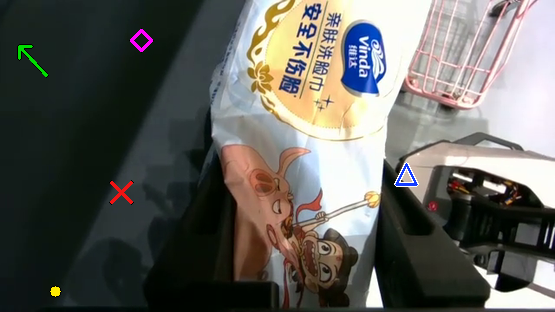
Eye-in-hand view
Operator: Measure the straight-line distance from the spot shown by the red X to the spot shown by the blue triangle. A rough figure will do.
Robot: approx 895 mm
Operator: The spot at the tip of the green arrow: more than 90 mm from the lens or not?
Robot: yep
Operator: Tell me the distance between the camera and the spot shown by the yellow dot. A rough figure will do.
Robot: The camera is 196 mm from the spot shown by the yellow dot.
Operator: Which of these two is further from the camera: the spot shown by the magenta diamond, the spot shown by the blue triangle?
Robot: The spot shown by the blue triangle, by depth.
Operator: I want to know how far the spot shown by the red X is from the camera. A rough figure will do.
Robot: The spot shown by the red X sits about 205 mm away.
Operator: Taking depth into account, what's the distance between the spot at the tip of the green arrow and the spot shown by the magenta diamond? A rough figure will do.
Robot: 95 mm or so.
